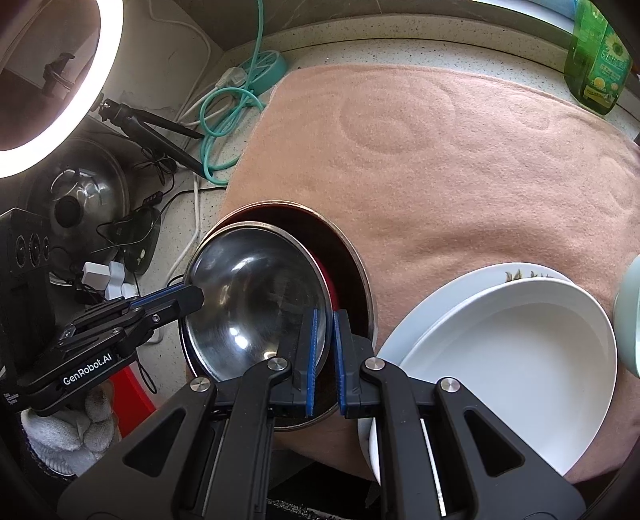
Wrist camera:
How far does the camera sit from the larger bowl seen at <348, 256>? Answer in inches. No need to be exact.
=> 5 inches
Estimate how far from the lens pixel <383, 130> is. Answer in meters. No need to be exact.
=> 0.21 meters
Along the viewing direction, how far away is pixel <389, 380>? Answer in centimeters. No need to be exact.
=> 7 centimeters
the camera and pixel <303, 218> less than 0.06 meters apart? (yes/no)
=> No
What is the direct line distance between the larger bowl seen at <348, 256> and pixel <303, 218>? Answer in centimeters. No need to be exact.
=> 3 centimeters
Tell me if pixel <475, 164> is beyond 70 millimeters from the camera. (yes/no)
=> Yes
